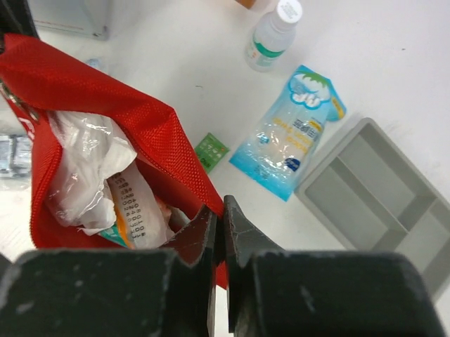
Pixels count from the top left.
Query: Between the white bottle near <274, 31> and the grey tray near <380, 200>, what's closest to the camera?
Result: the white bottle
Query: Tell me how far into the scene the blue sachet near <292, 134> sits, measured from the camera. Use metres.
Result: 0.359 metres
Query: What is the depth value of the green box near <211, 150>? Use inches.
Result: 13.2 inches
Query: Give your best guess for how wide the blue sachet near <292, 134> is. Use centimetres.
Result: 8.1 centimetres
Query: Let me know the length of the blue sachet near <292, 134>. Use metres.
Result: 0.172 metres
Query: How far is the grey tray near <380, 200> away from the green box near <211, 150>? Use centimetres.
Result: 25.0 centimetres
